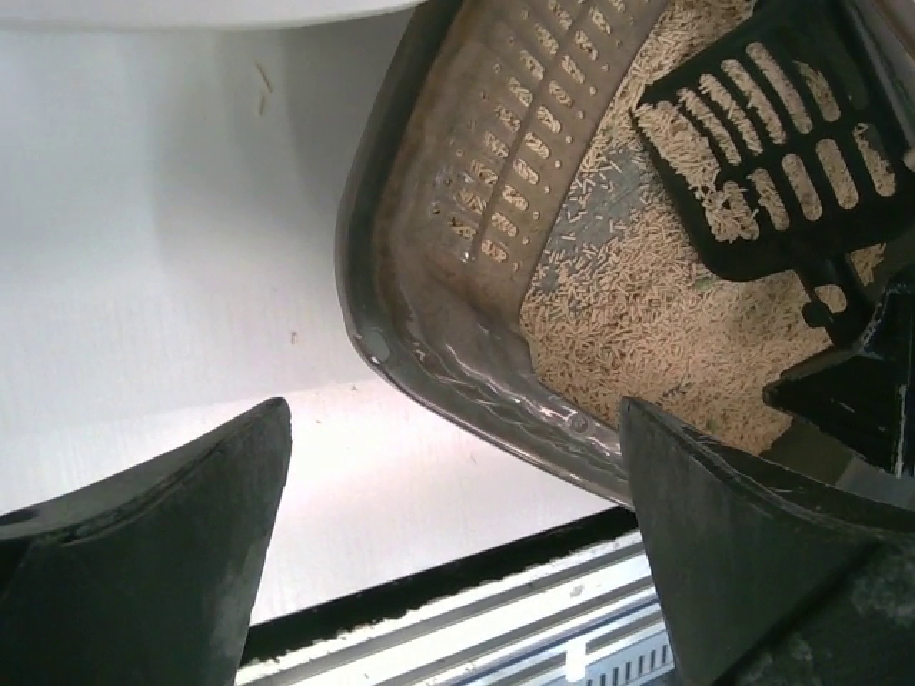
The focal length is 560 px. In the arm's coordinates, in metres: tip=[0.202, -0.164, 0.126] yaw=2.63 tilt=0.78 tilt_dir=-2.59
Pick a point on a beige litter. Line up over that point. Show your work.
Beige litter: at (624, 315)
Where the gripper would land: (396, 373)
Error right in the picture ≈ 0.156 m
Error up in the picture ≈ -0.001 m
Picture right, in the arm's axes = (cos(yaw), sin(yaw)) = (cos(2.63), sin(2.63)) = (-0.872, 0.490)
Picture up, in the arm's axes = (-sin(yaw), cos(yaw)) = (-0.490, -0.872)
Move = error right · picture right + error up · picture up = 0.156 · (-0.872, 0.490) + (-0.001) · (-0.490, -0.872) = (-0.136, 0.077) m
Goal = tip + move = (0.202, -0.164) + (-0.136, 0.077) = (0.066, -0.087) m
Length of the move = √((-0.136)² + 0.077²) = 0.156 m
Lined up already (within 0.02 m)? 0.156 ≥ 0.02, so no
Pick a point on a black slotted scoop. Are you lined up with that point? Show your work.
Black slotted scoop: at (782, 103)
Where the gripper would land: (396, 373)
Error right in the picture ≈ 0.200 m
Error up in the picture ≈ 0.105 m
Picture right, in the arm's axes = (cos(yaw), sin(yaw)) = (cos(2.63), sin(2.63)) = (-0.872, 0.490)
Picture up, in the arm's axes = (-sin(yaw), cos(yaw)) = (-0.490, -0.872)
Move = error right · picture right + error up · picture up = 0.200 · (-0.872, 0.490) + 0.105 · (-0.490, -0.872) = (-0.226, 0.006) m
Goal = tip + move = (0.202, -0.164) + (-0.226, 0.006) = (-0.024, -0.158) m
Length of the move = √((-0.226)² + 0.006²) = 0.226 m
Lined up (within 0.02 m)? 0.226 ≥ 0.02, so no
